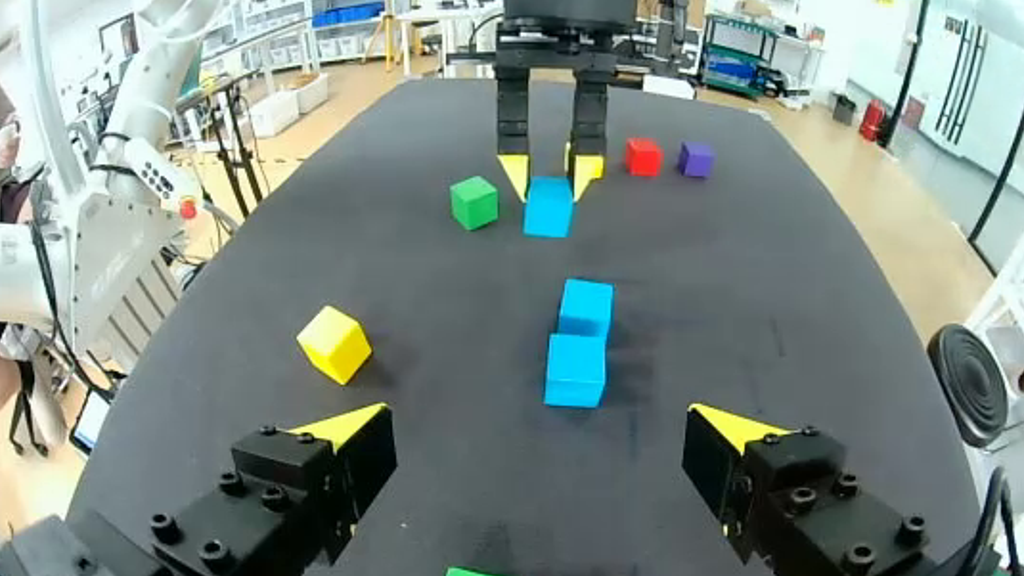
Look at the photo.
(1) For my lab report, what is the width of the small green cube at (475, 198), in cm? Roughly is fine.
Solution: About 4cm
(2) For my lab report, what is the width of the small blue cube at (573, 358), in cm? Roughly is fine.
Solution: About 3cm
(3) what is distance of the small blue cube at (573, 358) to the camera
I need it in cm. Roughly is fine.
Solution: About 21cm
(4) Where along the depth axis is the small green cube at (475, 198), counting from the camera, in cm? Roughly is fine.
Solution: About 32cm
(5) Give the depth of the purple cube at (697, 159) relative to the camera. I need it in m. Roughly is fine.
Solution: About 0.42m
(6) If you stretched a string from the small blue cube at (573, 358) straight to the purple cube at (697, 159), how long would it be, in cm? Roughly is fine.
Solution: About 31cm
